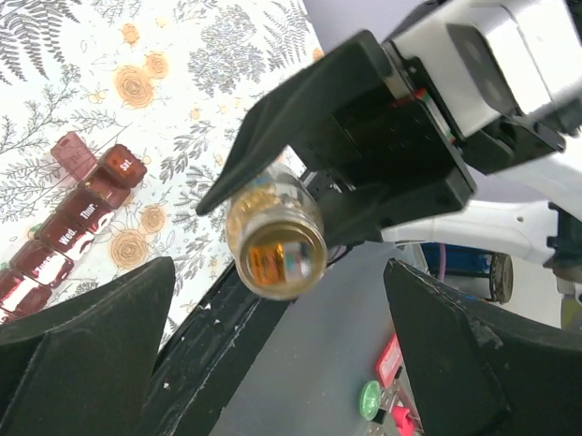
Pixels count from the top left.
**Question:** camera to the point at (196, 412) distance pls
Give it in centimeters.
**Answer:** Maybe 43.0 cm.

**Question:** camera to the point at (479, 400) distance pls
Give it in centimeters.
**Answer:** Maybe 7.8 cm.

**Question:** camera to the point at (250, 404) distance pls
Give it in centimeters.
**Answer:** Maybe 50.0 cm.

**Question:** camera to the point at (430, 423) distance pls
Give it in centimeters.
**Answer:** Maybe 10.2 cm.

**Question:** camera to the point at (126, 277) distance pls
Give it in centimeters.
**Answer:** Maybe 11.6 cm.

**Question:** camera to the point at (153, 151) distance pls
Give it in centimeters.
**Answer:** Maybe 40.0 cm.

